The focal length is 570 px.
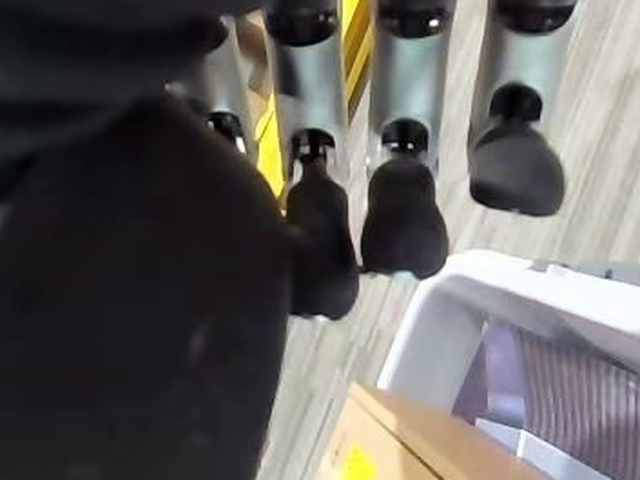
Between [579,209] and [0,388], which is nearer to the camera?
[0,388]

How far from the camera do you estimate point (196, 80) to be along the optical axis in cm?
10.9

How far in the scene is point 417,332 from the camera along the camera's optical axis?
42.5 cm

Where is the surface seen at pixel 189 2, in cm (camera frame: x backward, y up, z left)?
(-6.1, 2.6, 1.4)

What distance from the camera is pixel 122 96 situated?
0.207 ft

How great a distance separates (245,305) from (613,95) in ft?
3.432

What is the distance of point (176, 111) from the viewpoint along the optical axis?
0.073 meters

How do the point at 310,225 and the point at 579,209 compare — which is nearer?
the point at 310,225

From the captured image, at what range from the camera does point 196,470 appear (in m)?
0.069

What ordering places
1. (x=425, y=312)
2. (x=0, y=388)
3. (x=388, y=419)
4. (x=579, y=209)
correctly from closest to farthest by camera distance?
(x=0, y=388) → (x=388, y=419) → (x=425, y=312) → (x=579, y=209)

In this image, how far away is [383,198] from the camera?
11.9 cm

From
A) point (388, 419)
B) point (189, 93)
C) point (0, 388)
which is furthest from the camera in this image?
point (388, 419)

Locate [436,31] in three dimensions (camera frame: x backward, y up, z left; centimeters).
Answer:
(-11.5, 4.2, -2.3)

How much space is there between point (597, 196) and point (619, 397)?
0.685m

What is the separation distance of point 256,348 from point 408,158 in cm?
6.7

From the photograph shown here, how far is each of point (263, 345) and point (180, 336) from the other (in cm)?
1.2

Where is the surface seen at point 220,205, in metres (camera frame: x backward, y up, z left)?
(-0.075, 0.005, 0.013)

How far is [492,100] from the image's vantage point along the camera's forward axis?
0.390 ft

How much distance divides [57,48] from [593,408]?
13.31 inches

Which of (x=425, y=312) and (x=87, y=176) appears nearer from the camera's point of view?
(x=87, y=176)

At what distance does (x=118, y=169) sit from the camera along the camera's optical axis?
6.8 centimetres

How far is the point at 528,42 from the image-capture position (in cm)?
10.9

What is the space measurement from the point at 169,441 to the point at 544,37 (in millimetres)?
96
